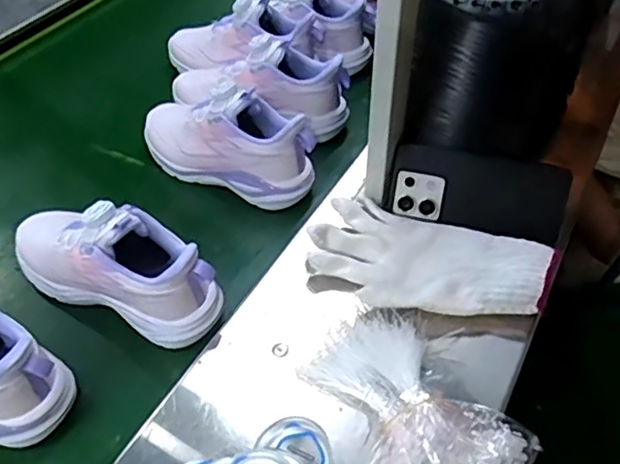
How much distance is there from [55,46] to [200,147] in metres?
0.377

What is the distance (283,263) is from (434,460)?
22.3 centimetres

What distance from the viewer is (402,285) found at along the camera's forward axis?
20.86 inches

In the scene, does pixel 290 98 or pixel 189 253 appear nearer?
pixel 189 253

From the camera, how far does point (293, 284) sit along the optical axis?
1.820 feet

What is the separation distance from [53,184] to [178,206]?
162 millimetres

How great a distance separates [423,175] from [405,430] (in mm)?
253

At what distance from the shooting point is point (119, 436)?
48.5cm

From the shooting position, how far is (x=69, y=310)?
0.570 m

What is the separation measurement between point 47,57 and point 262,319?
560 mm

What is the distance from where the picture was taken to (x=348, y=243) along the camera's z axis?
22.34 inches

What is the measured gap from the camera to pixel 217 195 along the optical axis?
2.245 feet

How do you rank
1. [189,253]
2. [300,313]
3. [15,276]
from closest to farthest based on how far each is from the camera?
[189,253] < [300,313] < [15,276]

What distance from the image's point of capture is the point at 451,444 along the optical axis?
0.425 m

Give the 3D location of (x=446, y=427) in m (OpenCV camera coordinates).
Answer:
(0.097, 0.139, 0.429)

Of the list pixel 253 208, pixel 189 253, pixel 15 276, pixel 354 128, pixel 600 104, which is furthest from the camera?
pixel 600 104

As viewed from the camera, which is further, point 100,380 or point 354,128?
point 354,128

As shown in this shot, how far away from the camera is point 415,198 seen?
59.6 centimetres

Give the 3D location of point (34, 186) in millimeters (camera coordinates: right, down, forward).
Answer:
(-317, -52, 698)

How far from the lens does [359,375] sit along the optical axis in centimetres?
47.1

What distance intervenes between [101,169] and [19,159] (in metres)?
0.107

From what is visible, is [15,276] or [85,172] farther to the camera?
[85,172]

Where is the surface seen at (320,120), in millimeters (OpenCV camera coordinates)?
(12, -132, 716)
